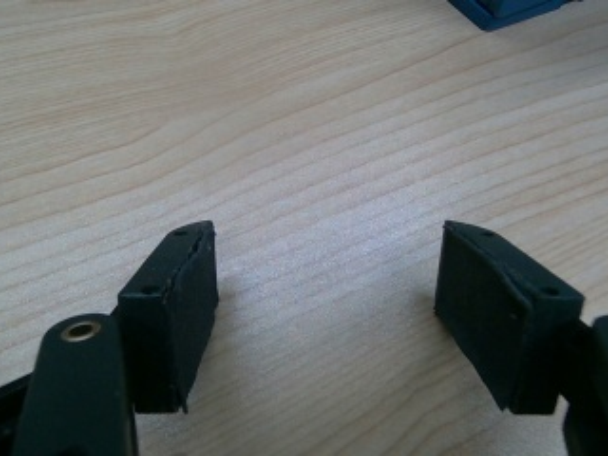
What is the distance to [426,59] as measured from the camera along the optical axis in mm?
159

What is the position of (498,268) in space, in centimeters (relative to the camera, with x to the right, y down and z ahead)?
(3.4, 0.7, 7.4)

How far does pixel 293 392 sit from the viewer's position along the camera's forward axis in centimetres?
9.7

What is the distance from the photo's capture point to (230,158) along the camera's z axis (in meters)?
0.132

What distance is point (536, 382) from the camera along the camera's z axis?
0.226ft

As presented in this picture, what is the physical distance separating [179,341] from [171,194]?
65 mm

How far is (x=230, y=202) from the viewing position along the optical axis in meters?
0.124

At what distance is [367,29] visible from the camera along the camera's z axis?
16.7 centimetres

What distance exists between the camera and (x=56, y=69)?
5.99 inches

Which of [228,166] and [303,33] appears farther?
[303,33]

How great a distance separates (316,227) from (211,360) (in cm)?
4.6

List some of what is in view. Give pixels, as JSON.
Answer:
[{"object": "blue rack", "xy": [513, 10]}]

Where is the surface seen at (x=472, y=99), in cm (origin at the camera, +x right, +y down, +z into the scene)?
(5.9, -4.5, 14.8)

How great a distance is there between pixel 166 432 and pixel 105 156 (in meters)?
0.087

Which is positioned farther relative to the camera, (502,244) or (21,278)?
(21,278)

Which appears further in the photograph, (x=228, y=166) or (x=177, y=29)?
(x=177, y=29)

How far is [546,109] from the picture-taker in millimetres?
147

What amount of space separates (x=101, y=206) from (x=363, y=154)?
0.083 meters
